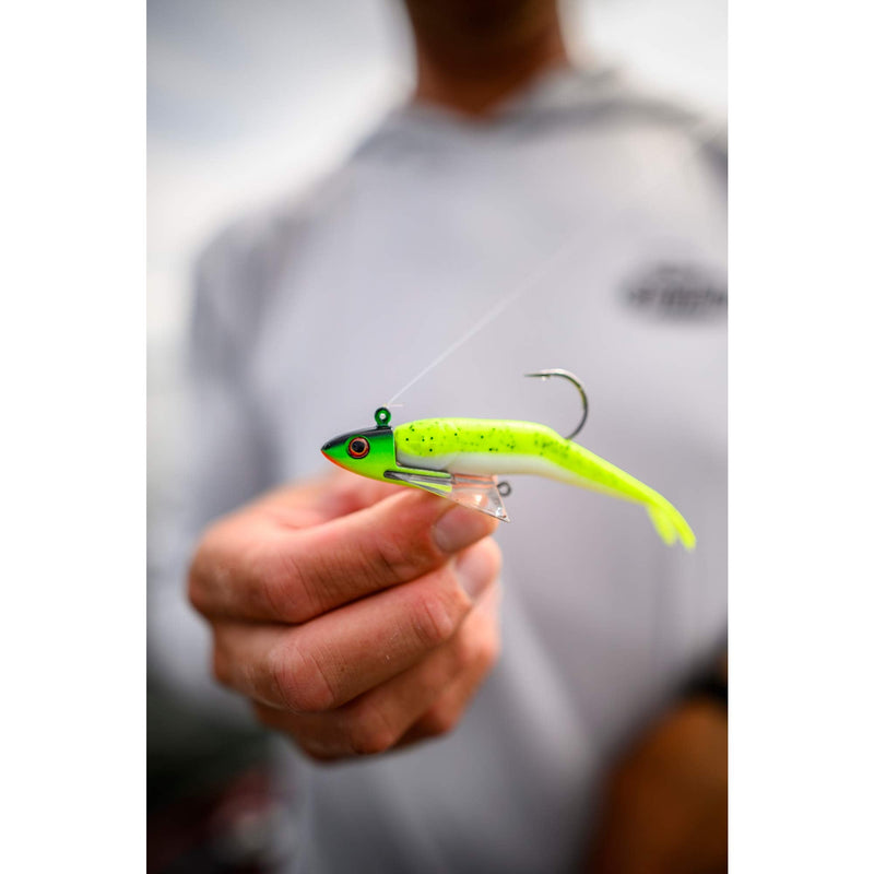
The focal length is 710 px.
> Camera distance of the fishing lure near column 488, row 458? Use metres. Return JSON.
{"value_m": 0.215}
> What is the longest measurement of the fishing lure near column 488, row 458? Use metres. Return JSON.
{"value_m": 0.110}
